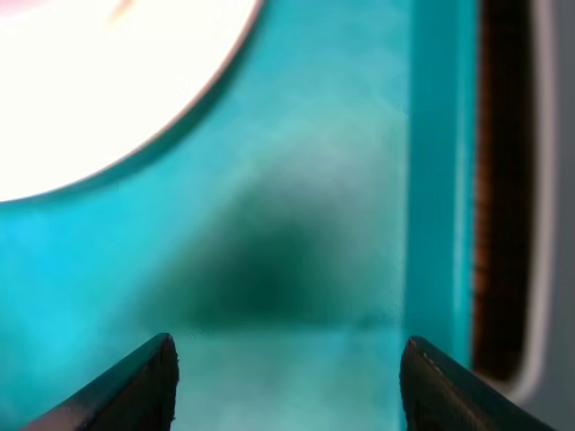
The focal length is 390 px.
Along where the gripper points, the separation between its tips and the teal tray located at (228, 244) is 4.7 centimeters.
Lining my fingers up with the teal tray located at (228, 244) takes a sideways move of 2.1 centimeters left.
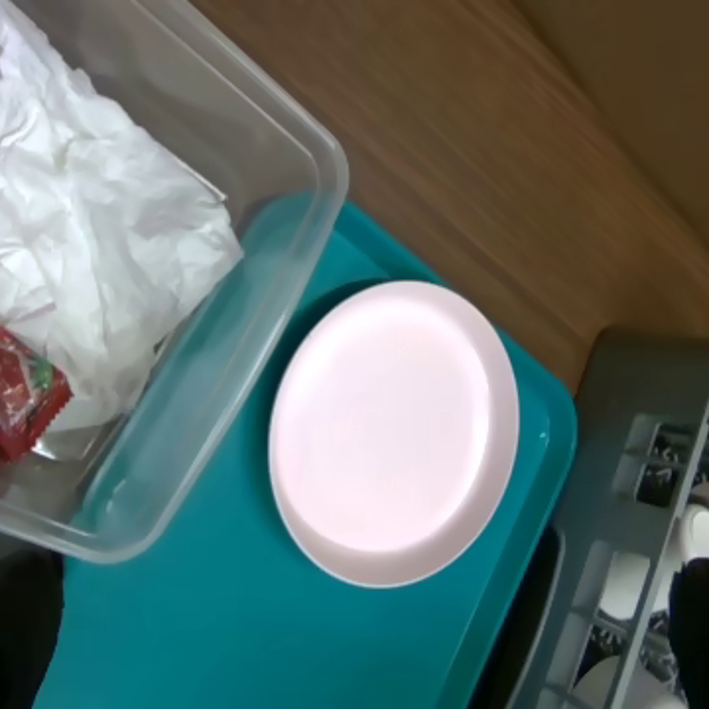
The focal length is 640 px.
Along where the gripper points, the separation between its tips and the red wrapper located at (4, 386) is 15.3 centimeters.
Lining my fingers up with the white napkin located at (54, 213) takes a sideways move of 13.3 centimeters left.
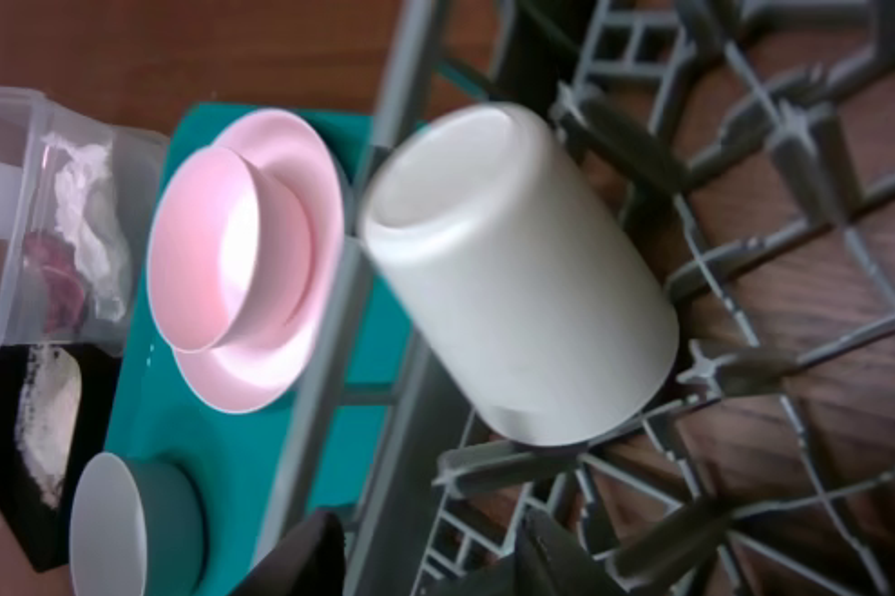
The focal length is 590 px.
Along where the gripper points, the separation between its tips and the dish rack located at (582, 48) is 19.6 centimeters.
Lining my fingers up with the teal tray located at (223, 446) takes a sideways move of 13.8 centimeters left.
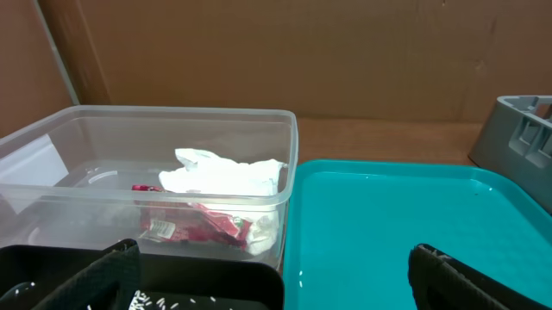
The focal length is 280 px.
Along where the gripper points, the separation between its tips and the teal tray located at (371, 207) is 22.3 centimeters.
Lining my fingers up with the teal tray located at (371, 207) takes a sideways move of 12.1 centimeters right.
